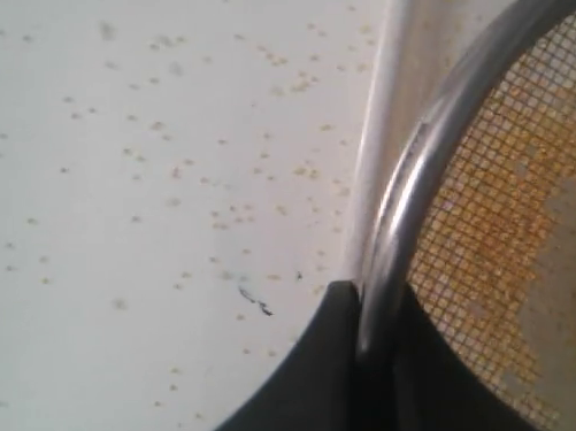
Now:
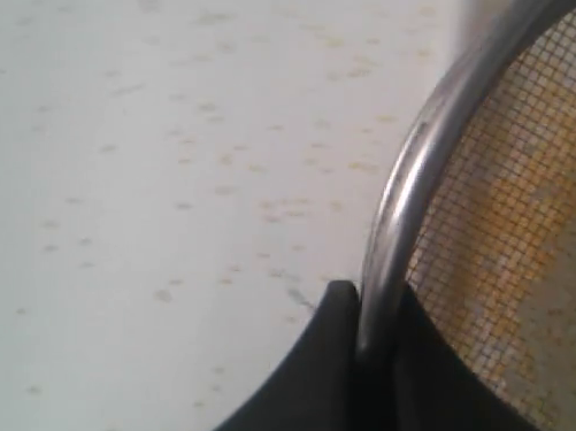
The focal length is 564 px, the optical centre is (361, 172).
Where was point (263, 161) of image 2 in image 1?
[212, 172]
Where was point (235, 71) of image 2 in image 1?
[181, 90]
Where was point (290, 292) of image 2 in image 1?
[241, 293]
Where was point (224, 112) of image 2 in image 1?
[173, 127]
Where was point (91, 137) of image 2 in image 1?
[45, 156]
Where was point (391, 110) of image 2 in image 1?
[329, 121]
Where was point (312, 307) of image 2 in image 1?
[263, 307]
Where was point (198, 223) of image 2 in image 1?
[151, 233]
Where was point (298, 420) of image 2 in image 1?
on the gripper
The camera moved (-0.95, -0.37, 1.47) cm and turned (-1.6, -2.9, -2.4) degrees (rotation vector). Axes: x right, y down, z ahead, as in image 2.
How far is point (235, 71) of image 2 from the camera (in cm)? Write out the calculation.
Same point in image 1: (181, 90)
Lens distortion: small
Without the rotation = (181, 90) rotated by (1.6, 2.9, 2.4) degrees = (215, 68)
Disparity in x = 215 - 235 = -20 px
Pixels from centre = 215 - 361 = -146 px
Depth = (focal length × move right - pixels from centre × move ahead) / disparity = (564 × (-0.95) - (-146) × 1.47) / (-20) = (-535.8 - (-214.62)) / (-20) = -321.18 / (-20) = 16.1 cm
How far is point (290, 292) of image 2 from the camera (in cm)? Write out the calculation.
Same point in image 1: (241, 293)
Lens distortion: small
Without the rotation = (241, 293) rotated by (1.6, 2.9, 2.4) degrees = (267, 271)
Disparity in x = 267 - 290 = -23 px
Pixels from centre = 267 - 361 = -94 px
Depth = (focal length × move right - pixels from centre × move ahead) / disparity = (564 × (-0.95) - (-94) × 1.47) / (-23) = (-535.8 - (-138.18)) / (-23) = -397.62 / (-23) = 17.3 cm
